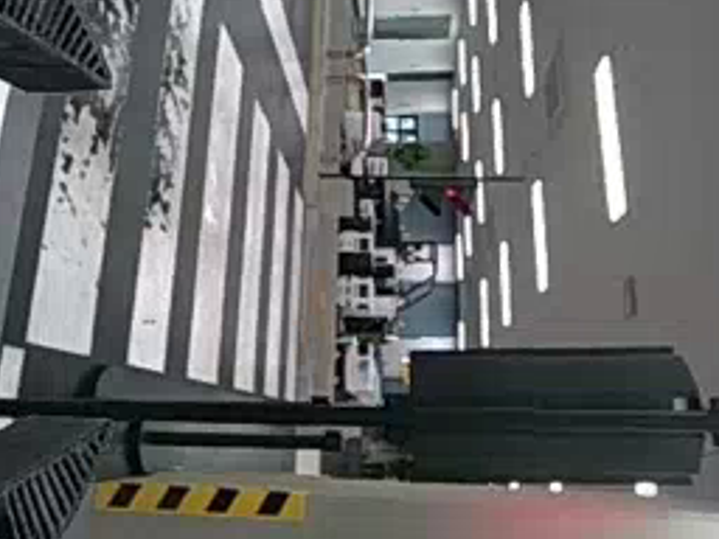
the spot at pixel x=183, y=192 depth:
316 cm
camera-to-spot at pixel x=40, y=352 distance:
192 cm
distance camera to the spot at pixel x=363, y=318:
1032 cm
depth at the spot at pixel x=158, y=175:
285 cm
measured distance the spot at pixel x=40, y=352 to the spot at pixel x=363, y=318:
848 cm
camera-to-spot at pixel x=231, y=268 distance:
406 cm
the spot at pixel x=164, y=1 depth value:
287 cm
